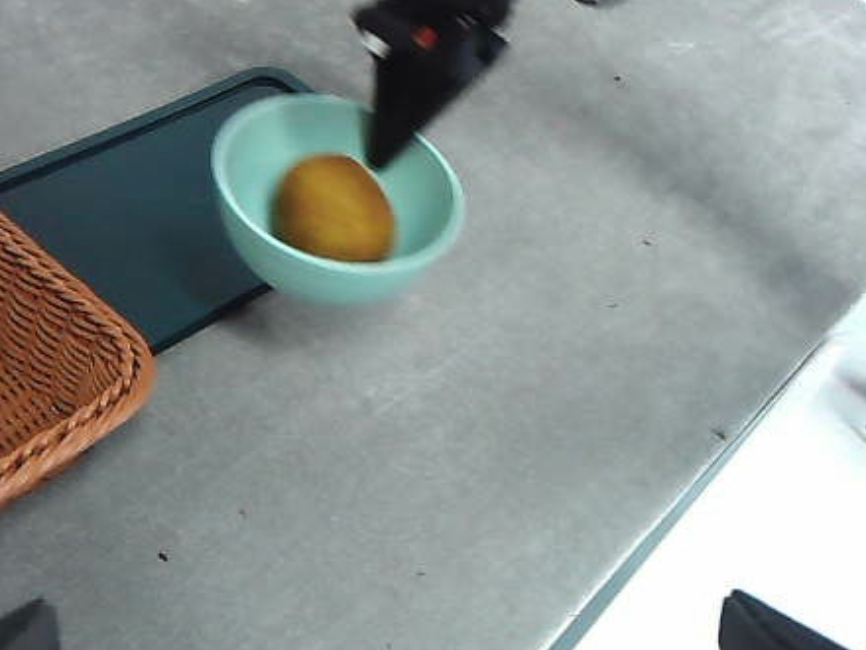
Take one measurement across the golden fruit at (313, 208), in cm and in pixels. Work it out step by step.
True size ≈ 6.5 cm
Edges: (272, 208), (390, 208)
Size in the image = 390 - 272 = 118 px
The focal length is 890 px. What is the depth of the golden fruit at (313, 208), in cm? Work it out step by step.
Distance = focal length * true size / size in the image = 890 * 6.5 / 118 = 49.0 cm
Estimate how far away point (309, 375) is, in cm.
49.3
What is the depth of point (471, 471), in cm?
47.3
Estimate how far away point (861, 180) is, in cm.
70.8
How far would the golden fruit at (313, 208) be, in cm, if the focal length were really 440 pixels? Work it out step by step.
Distance = focal length * true size / size in the image = 440 * 6.5 / 118 = 24.2 cm
